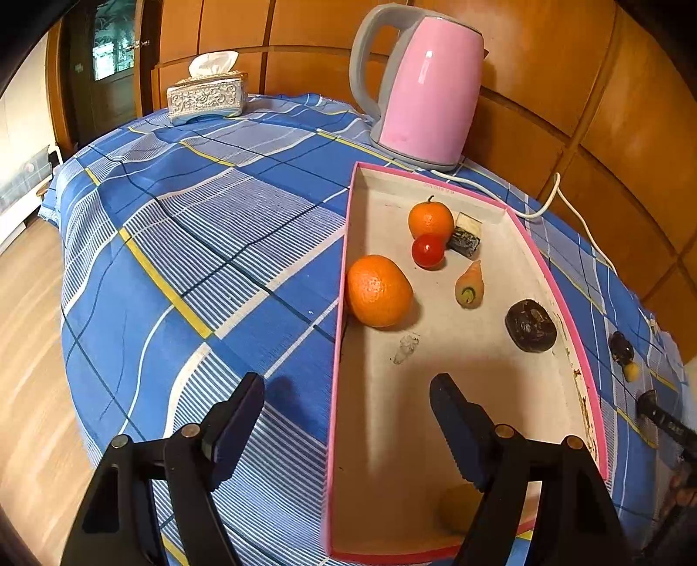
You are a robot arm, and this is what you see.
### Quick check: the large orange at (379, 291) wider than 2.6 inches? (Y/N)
N

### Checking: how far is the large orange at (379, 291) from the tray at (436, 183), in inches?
7.2 inches

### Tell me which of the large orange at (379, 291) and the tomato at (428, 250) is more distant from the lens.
The tomato

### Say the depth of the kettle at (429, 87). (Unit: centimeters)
24.4 centimeters

